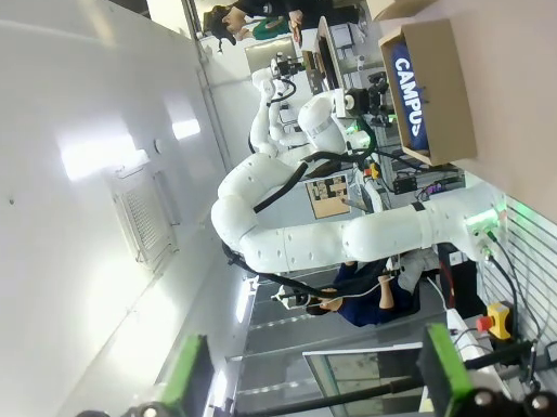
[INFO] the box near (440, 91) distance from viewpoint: 2 feet
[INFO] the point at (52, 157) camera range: 7 feet
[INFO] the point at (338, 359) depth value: 3 feet
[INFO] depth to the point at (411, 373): 3 feet
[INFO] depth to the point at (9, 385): 4 feet
